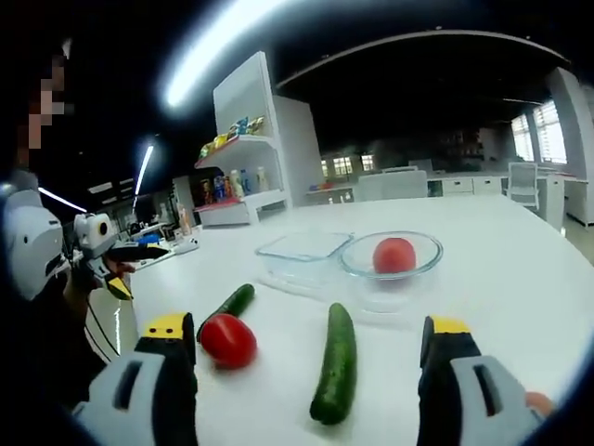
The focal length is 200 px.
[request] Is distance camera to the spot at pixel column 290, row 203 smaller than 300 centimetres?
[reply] Yes.
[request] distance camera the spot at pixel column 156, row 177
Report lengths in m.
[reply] Approx. 4.776 metres.
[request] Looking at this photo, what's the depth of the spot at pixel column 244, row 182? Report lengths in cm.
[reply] Approx. 143.7 centimetres.
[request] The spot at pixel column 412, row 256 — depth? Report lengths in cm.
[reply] Approx. 27.8 centimetres.
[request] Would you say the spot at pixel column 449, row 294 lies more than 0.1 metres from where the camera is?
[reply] Yes.
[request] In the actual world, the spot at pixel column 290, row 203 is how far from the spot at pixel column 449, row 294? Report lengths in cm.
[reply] Approx. 124.0 centimetres.
